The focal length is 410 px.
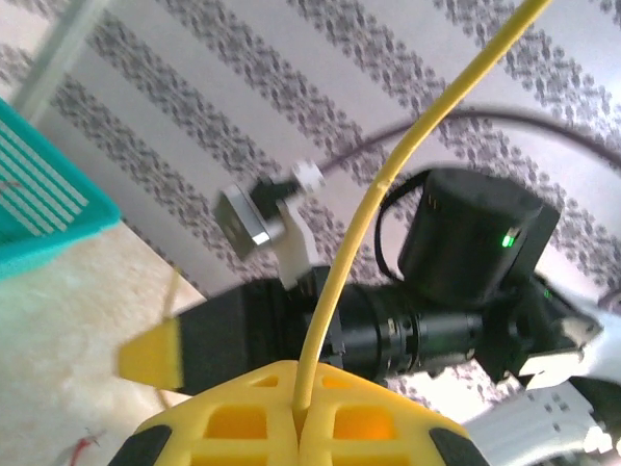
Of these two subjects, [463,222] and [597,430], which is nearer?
[463,222]

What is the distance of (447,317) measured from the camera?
234 millimetres

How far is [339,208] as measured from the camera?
0.689 m

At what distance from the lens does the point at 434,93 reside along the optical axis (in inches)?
24.86

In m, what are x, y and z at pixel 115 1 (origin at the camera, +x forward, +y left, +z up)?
(0.673, 0.328, 0.390)

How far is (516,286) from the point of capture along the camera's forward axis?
9.42 inches

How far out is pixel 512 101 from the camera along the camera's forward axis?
61.8 cm

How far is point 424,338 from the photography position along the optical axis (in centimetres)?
22.6

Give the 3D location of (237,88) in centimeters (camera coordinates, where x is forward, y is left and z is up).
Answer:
(67.4, 12.1, 23.9)

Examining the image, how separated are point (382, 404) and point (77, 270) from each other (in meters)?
0.541

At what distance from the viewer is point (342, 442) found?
0.060m

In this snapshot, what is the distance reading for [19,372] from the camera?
0.363 m

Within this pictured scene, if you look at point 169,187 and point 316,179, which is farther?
point 169,187

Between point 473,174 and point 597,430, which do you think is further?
point 597,430

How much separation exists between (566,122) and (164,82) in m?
0.639

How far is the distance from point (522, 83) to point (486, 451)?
1.647 ft

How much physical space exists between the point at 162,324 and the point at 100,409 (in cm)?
28.4

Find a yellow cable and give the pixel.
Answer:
(386, 179)
